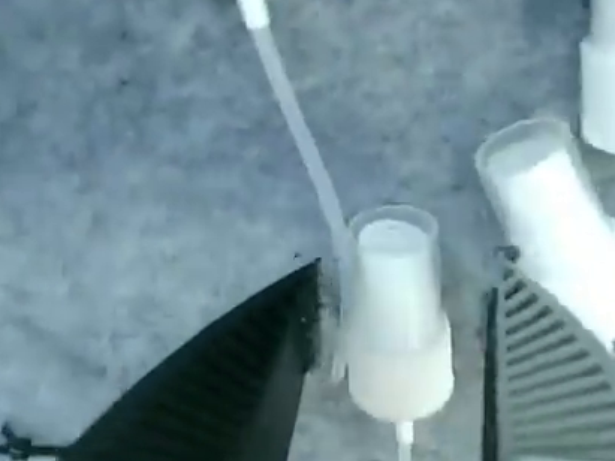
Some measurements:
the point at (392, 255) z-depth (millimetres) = 127
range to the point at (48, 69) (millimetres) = 126
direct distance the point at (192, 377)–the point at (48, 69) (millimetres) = 64
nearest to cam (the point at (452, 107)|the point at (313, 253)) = point at (452, 107)
